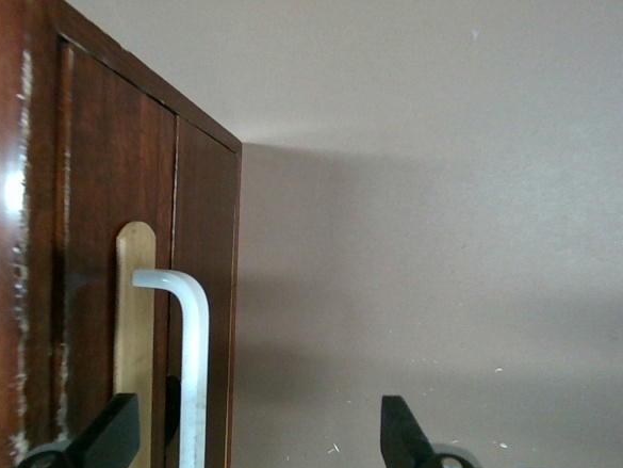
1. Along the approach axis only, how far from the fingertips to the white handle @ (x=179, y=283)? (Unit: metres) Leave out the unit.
0.014
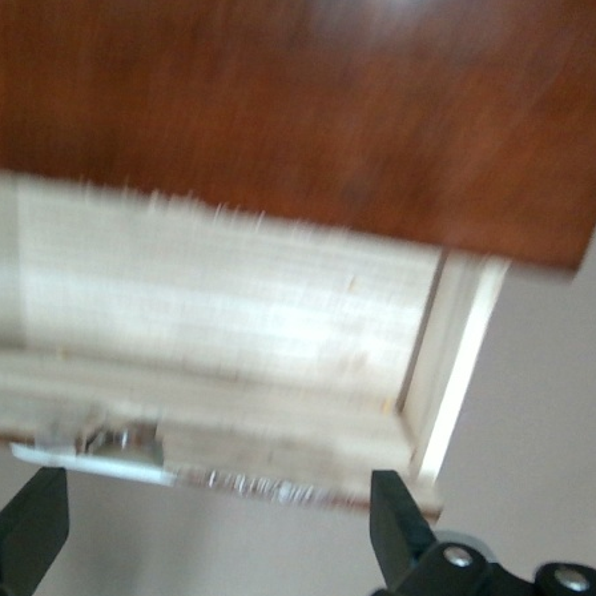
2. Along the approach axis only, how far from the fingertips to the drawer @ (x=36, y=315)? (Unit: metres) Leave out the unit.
0.148
